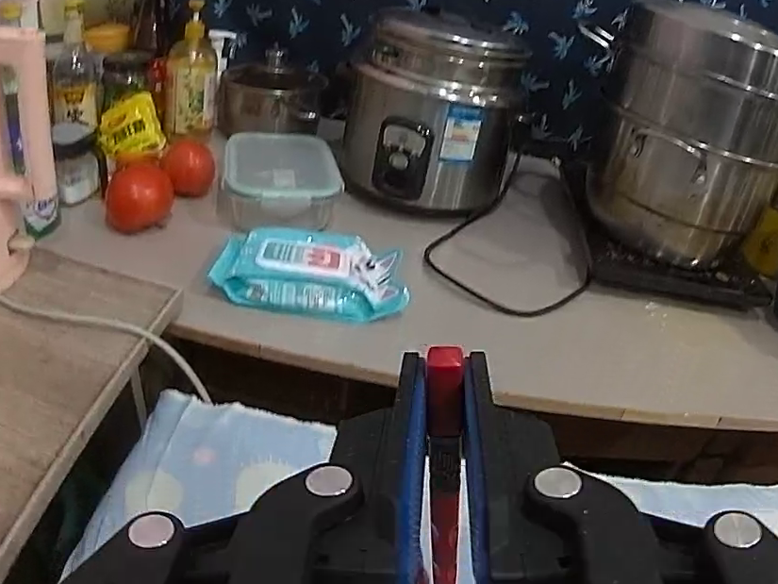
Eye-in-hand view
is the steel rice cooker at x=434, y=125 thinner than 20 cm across nope
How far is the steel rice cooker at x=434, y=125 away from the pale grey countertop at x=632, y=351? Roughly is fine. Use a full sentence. Taking depth into account, the steel rice cooker at x=434, y=125 and the pale grey countertop at x=632, y=351 are 37 cm apart.
